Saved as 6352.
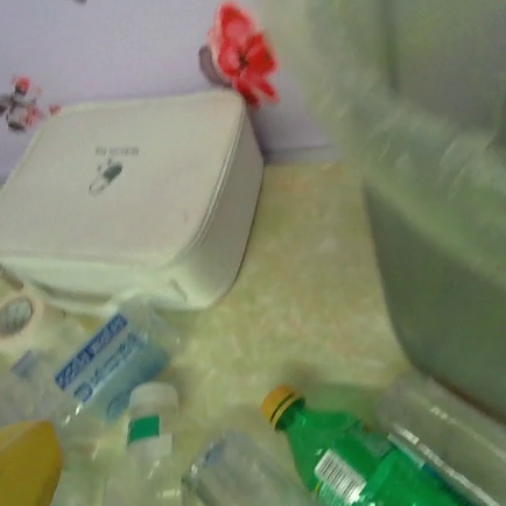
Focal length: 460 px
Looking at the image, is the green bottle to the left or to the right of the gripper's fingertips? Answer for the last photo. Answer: right
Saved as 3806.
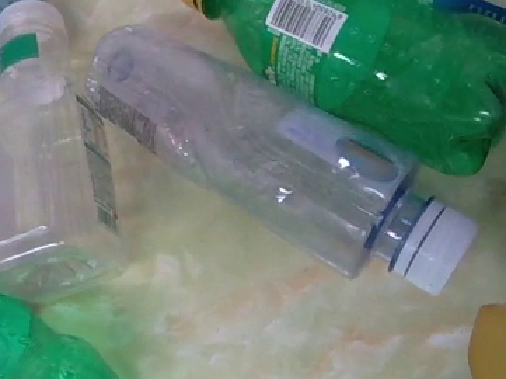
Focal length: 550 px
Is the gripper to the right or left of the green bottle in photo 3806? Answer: left
